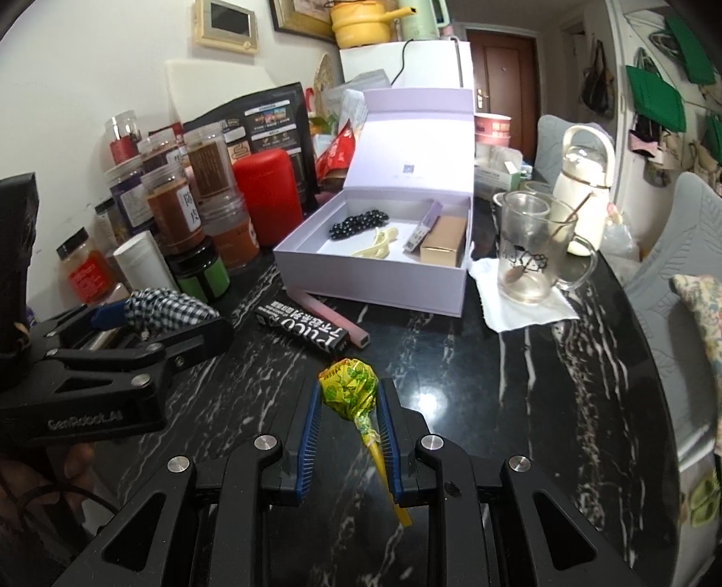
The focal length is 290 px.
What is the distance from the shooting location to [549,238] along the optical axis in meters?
0.23

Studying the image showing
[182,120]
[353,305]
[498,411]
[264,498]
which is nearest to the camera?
[264,498]

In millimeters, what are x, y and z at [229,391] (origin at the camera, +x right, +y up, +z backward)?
(-127, -94, -250)

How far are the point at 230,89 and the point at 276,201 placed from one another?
400mm

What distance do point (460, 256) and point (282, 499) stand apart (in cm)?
32.9

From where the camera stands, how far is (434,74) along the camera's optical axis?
0.84m

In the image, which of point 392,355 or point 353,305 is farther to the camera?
point 353,305

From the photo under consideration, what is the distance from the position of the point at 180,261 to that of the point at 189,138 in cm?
17.3

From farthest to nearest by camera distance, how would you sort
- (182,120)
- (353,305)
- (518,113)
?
(518,113)
(182,120)
(353,305)

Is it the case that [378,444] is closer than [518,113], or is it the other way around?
[378,444]

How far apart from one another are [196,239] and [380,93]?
453 mm

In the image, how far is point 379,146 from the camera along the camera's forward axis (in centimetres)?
49.8

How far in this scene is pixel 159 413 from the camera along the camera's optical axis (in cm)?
7.3

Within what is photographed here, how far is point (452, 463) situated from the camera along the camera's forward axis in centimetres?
6.5

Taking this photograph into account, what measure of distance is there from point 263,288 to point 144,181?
222mm

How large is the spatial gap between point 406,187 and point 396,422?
1.412 ft

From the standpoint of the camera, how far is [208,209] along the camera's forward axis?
1.183 feet

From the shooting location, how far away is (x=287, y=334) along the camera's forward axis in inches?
11.65

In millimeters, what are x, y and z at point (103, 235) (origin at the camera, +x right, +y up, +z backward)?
(-403, 100, -321)

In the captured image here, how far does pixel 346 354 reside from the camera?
10.77 inches

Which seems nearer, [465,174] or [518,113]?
[465,174]

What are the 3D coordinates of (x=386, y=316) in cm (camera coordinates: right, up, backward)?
(2.7, -2.4, -30.9)

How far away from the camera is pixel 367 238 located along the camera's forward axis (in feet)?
1.46
